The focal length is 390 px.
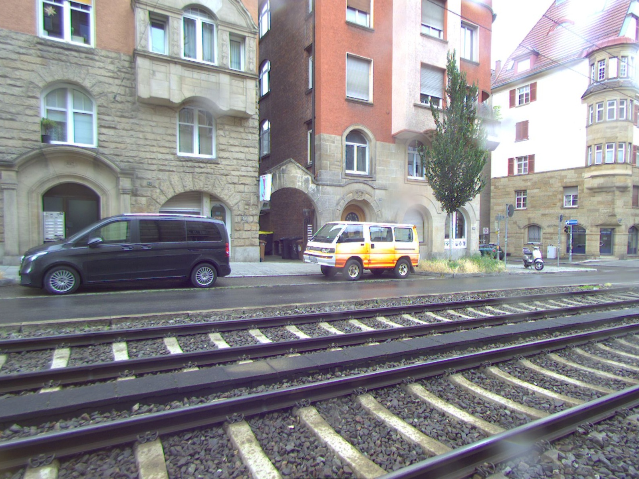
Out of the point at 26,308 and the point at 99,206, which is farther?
the point at 99,206

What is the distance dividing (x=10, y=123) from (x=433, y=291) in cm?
1350

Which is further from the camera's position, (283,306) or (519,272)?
(519,272)

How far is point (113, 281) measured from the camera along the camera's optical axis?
10817mm

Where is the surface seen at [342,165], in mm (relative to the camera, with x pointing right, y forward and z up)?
(1087, 18450, 3349)

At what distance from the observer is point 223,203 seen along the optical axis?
644 inches

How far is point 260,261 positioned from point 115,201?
5513 mm

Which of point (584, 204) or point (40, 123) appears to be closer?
point (40, 123)

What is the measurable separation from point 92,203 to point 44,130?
8.41 ft

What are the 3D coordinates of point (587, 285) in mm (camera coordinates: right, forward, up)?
(9085, 13065, -1496)

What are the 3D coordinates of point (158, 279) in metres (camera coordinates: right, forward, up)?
(-4.60, 11.39, -1.11)

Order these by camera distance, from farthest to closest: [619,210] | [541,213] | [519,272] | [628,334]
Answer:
[541,213], [619,210], [519,272], [628,334]

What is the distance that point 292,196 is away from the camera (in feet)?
66.2

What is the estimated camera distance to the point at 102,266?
962cm

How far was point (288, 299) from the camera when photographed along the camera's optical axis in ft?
28.3

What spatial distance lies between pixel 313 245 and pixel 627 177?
107 feet

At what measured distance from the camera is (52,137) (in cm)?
1354

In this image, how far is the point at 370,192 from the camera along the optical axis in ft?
63.2

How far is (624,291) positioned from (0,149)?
19734mm

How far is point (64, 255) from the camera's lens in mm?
9178

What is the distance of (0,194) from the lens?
12272mm

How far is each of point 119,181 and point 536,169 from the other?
35.7 meters

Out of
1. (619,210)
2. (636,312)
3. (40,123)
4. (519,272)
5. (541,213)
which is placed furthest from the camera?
(541,213)
